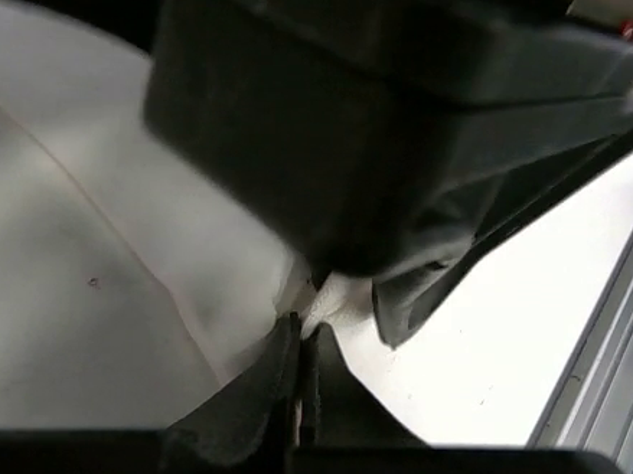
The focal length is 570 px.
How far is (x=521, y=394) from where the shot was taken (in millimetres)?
222

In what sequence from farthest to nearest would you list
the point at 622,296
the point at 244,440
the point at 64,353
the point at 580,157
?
the point at 622,296
the point at 64,353
the point at 580,157
the point at 244,440

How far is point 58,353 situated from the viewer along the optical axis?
0.395 ft

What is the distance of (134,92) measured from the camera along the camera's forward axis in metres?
0.14

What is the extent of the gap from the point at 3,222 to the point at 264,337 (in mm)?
66

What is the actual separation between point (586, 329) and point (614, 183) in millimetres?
83

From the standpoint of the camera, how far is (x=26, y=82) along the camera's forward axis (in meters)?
0.12

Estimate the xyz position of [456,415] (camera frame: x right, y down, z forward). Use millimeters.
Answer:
(50, 64, 196)

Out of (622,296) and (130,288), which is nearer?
(130,288)

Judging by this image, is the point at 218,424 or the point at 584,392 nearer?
the point at 218,424

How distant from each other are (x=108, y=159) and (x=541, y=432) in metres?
0.20

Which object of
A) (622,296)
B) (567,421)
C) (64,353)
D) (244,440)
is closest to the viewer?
(244,440)

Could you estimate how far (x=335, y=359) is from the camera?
0.11 metres

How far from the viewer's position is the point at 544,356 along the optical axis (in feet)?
0.77

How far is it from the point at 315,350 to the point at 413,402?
81 millimetres

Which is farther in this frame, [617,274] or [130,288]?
[617,274]

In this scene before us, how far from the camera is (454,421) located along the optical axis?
196 mm

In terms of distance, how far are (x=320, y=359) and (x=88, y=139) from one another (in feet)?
0.24

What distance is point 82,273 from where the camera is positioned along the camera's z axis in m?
0.12

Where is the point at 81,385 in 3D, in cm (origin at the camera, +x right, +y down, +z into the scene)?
(-5.1, 3.2, 12.2)

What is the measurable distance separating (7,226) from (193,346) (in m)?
0.05

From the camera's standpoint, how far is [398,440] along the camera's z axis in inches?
2.83

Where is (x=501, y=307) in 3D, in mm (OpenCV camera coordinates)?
(73, 28, 219)
